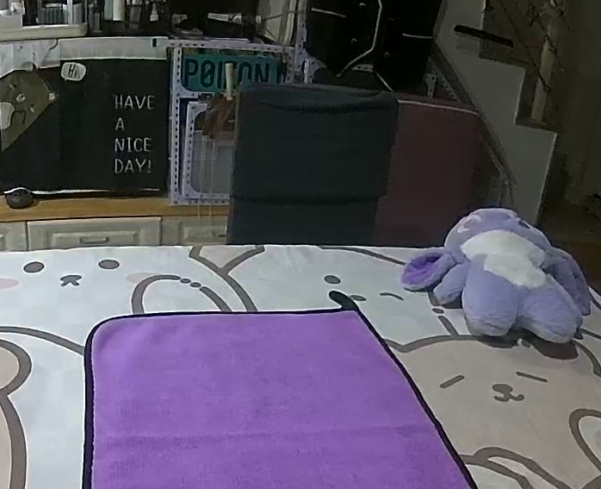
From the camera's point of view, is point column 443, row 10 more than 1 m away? Yes.
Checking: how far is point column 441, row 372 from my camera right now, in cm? 63.0
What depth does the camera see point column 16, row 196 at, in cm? 219.8
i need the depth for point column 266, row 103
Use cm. 138.9
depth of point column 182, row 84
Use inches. 86.3
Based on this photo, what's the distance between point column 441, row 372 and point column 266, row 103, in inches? 35.4
